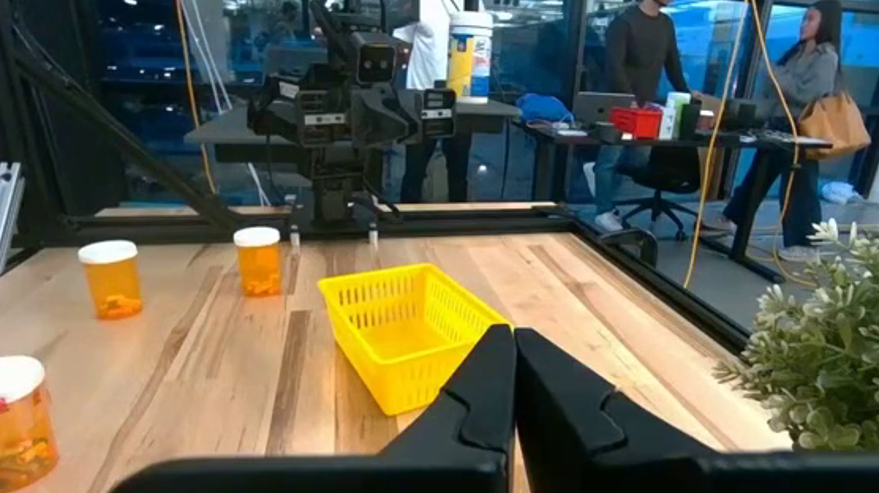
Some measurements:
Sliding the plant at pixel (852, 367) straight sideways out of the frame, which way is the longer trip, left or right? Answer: left
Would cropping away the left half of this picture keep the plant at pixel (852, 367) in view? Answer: yes
